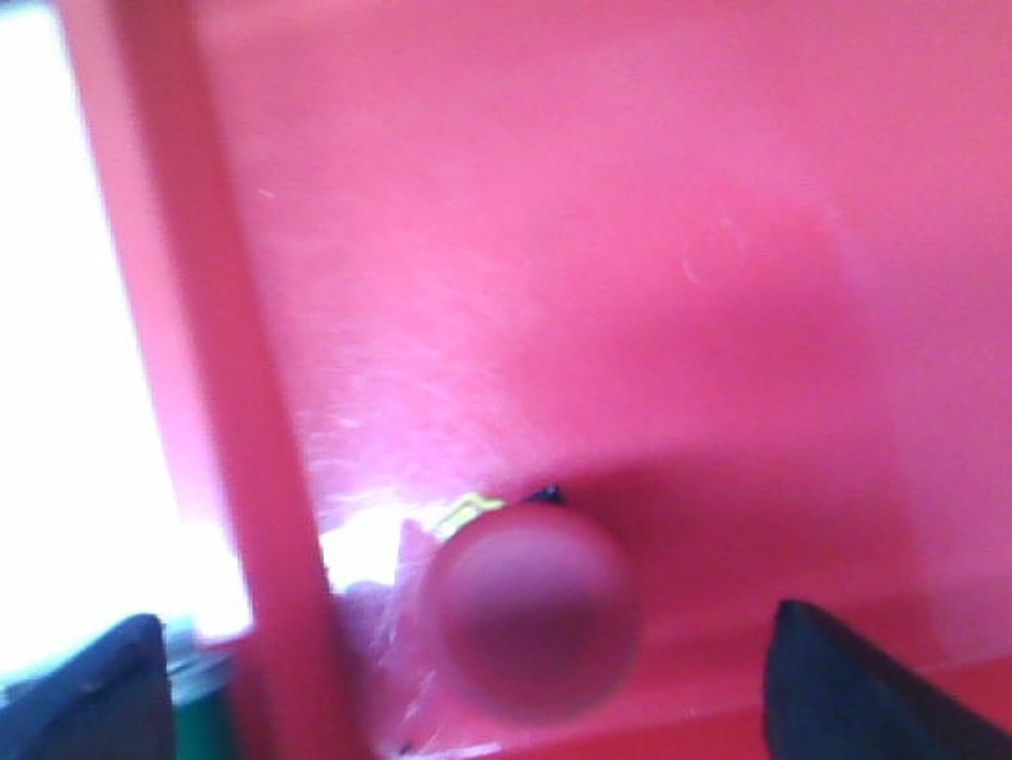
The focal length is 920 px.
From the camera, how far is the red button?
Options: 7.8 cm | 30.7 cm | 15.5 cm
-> 15.5 cm
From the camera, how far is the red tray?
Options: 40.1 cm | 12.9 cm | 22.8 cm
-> 22.8 cm
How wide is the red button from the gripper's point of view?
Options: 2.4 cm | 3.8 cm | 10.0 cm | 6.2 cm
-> 3.8 cm
